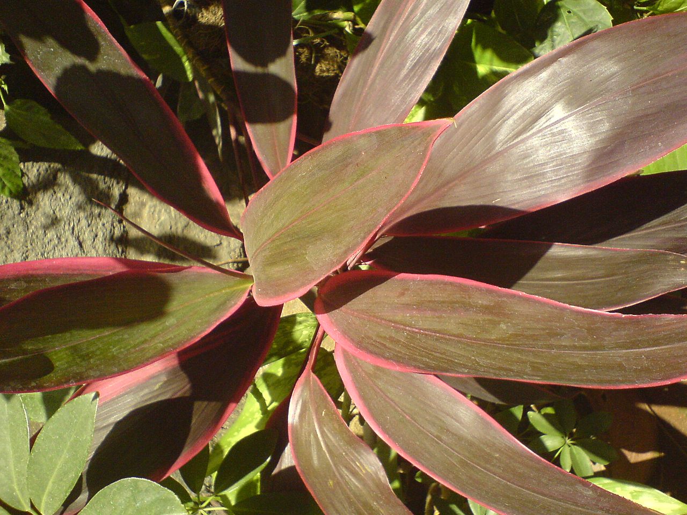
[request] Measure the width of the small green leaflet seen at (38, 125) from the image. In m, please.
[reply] Around 0.032 m, I'd say.
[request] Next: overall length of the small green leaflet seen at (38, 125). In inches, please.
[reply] About 3.0 in, I think.
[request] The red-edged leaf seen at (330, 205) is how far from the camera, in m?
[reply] 0.347 m.
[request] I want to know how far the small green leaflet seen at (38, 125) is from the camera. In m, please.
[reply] 0.549 m or so.
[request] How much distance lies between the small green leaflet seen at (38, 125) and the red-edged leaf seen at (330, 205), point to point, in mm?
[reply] Roughly 345 mm.
